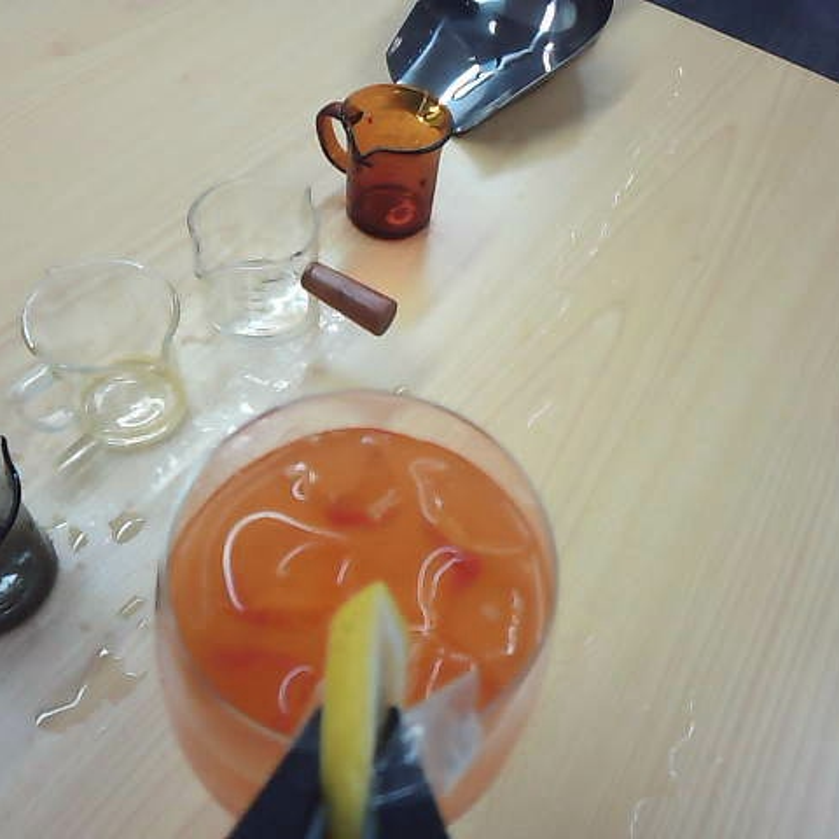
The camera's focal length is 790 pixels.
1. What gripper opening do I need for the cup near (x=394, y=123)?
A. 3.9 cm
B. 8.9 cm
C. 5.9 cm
C
